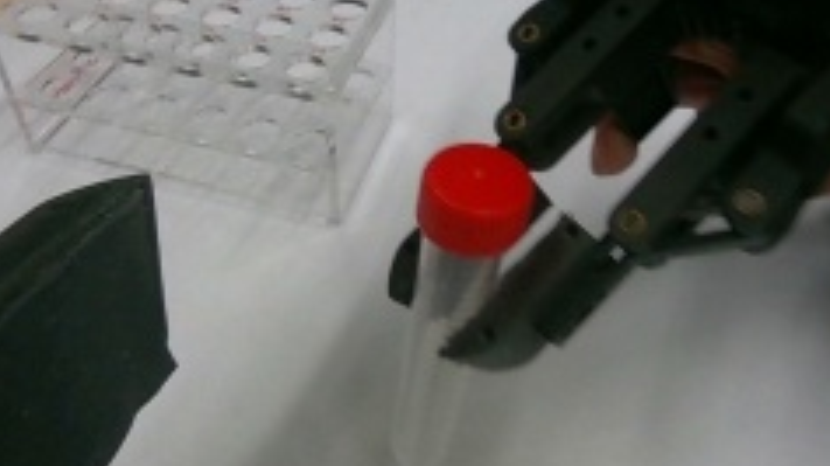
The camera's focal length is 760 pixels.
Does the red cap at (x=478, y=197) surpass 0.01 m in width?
Yes

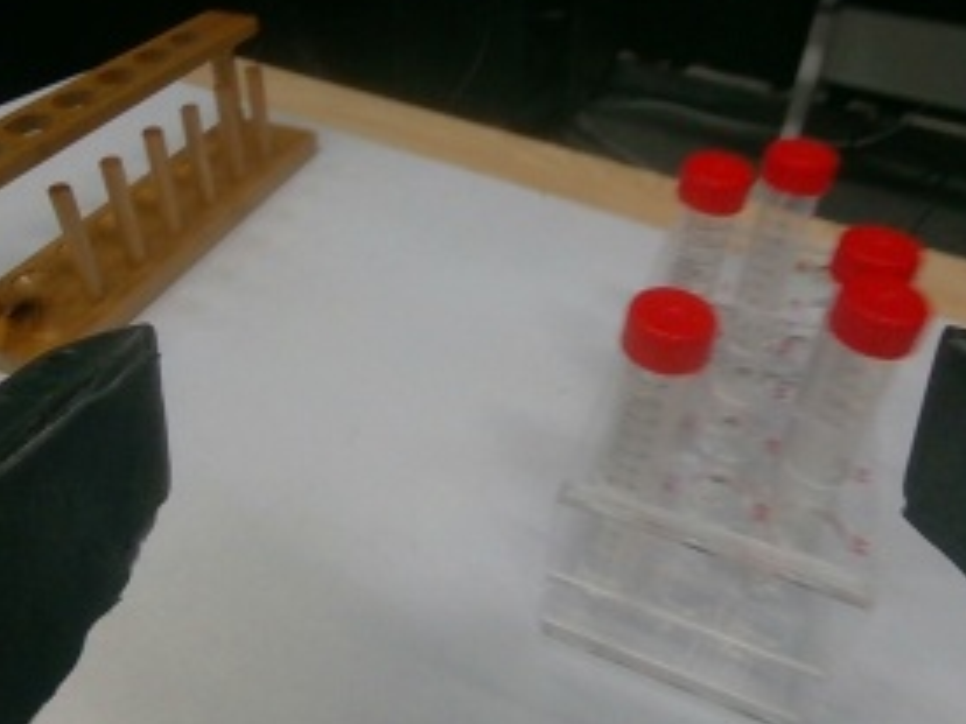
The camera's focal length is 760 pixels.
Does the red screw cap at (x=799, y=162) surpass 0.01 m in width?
Yes

